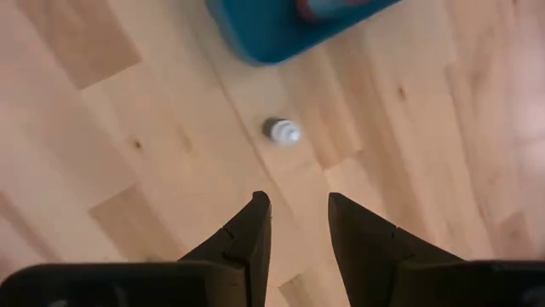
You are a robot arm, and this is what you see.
viewer distance to the point at (217, 210)	23.0 centimetres
larger camera distance the pale cap @ (283, 132) or the point at (322, 90)	the point at (322, 90)
deeper of the point at (353, 78) and the point at (460, 150)	the point at (460, 150)
est. distance the point at (322, 90) to the pale cap @ (283, 132)	6.9 centimetres
distance from camera to the point at (340, 98)	24.2 centimetres
the point at (460, 150) ↔ the point at (353, 78) distance	15.4 centimetres
